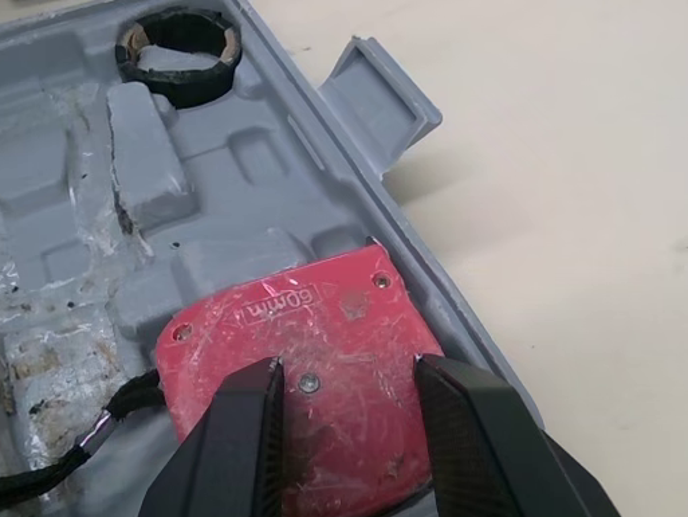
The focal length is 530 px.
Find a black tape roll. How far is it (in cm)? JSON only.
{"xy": [177, 47], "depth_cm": 19.7}
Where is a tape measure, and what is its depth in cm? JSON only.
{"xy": [309, 391], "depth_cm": 10.5}
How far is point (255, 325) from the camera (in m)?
0.115
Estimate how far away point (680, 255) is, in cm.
14.9
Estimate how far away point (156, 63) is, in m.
0.184
